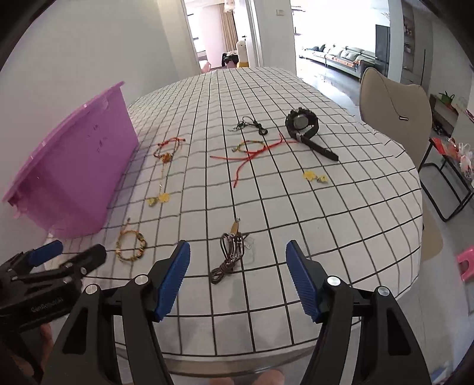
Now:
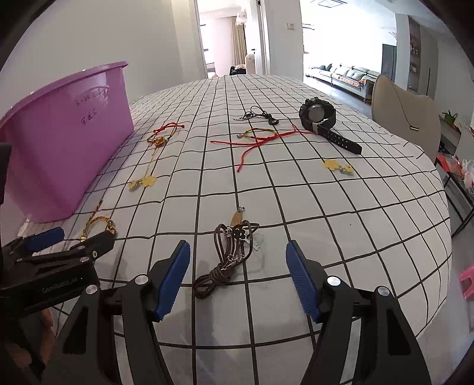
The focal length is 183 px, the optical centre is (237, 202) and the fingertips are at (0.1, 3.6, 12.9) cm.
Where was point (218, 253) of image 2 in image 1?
[223, 253]
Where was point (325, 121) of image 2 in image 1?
[308, 130]
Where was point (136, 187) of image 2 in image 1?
[154, 203]
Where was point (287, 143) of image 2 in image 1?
[274, 155]
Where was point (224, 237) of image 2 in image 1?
[226, 241]
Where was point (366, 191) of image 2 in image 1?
[337, 198]
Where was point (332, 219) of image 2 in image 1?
[304, 224]
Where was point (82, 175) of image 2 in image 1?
[102, 194]
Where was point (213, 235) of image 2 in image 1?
[219, 240]
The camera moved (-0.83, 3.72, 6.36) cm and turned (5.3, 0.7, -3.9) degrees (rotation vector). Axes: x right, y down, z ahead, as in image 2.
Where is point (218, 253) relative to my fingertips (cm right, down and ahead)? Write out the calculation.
Match in image 1: (223, 253)
Lens distortion: small
Without the rotation = (223, 253) rotated by (-5.3, -0.7, 3.9) degrees = (216, 271)
Disparity in y = 271 − 253 = 18 px
Pixels from centre = 271 − 202 = 69 px
Depth = (focal length × move down − pixels from centre × move ahead) ÷ disparity = (183 × 3.72 − 69 × 6.36) ÷ 18 = (680.76 − 438.84) ÷ 18 = 241.92 ÷ 18 = 13.4 cm
Right of the camera ≈ -1.5 cm
Down from the camera ≈ 3.9 cm
From the fingertips = (right, down, depth) − fingertips = (-1.5, 3.9, 13.4) − (0.1, 3.6, 12.9) = (-1.6, 0.3, 0.5) cm
Between the fingers? yes
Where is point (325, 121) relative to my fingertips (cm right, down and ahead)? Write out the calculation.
Match in image 1: (308, 130)
Lens distortion: too large to triangulate
Depth by eye ≈ 24.9 cm
Right of the camera ≈ 14.2 cm
Down from the camera ≈ -13.0 cm
From the fingertips = (right, down, depth) − fingertips = (14.2, -13.0, 24.9) − (0.1, 3.6, 12.9) = (14.1, -16.6, 12.0) cm
Between the fingers? no
